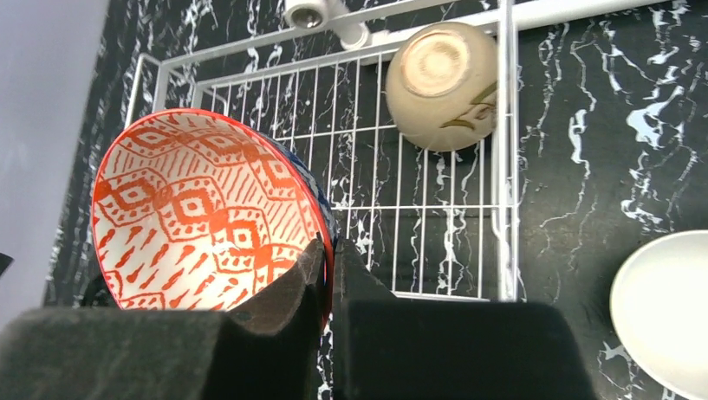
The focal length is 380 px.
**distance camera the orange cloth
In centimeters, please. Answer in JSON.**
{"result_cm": null}

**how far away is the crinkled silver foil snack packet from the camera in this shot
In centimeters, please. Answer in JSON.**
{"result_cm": null}

**Determine the distance from point (460, 243) to point (132, 187). In centimeters, please. Answer in JSON.**
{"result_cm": 30.3}

**Between point (229, 183) and the tan bowl, which is further from where the shot was taken? Answer in JSON.**
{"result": "tan bowl"}

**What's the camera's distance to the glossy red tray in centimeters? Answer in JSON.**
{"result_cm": null}

